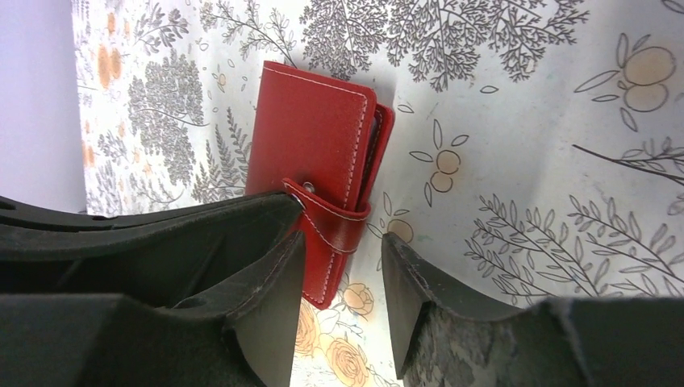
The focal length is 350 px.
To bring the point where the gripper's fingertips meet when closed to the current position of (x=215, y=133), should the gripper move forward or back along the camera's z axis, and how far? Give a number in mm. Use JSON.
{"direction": "forward", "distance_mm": 89}

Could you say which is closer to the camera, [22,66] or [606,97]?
[606,97]

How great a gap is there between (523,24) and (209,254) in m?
0.142

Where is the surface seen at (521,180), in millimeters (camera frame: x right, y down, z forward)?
(58, -6, 114)

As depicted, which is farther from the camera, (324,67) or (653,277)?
(324,67)

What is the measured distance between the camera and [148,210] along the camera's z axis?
34.4cm

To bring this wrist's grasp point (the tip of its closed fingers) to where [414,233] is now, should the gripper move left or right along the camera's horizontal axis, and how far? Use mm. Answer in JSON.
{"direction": "right", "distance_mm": 29}

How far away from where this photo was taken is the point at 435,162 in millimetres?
133

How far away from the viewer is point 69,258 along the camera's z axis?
0.116 metres

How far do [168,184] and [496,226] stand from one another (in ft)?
0.902

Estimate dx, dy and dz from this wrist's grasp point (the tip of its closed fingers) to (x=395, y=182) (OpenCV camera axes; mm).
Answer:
(22, -25, -3)

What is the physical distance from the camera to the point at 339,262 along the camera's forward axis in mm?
158

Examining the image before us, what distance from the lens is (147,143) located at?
323 mm

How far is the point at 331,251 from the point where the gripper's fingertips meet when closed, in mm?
10

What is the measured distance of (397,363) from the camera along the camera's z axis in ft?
0.370

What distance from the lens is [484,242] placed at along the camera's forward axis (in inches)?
4.92

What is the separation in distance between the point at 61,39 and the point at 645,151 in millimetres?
623

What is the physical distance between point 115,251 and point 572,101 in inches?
6.17

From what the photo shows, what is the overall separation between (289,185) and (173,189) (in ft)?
0.593

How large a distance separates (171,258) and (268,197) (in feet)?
0.152

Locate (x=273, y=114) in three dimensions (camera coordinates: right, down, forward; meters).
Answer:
(-0.034, -0.040, 0.166)

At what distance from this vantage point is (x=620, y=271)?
0.327 feet

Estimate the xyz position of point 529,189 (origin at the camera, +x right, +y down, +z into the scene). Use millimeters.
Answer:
(60, -3, 113)

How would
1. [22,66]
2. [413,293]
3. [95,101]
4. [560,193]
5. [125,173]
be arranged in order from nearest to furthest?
1. [413,293]
2. [560,193]
3. [125,173]
4. [95,101]
5. [22,66]

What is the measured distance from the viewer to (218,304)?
2.85 inches

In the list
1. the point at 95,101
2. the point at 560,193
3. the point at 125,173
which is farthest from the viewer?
the point at 95,101

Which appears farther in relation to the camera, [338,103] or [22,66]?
[22,66]
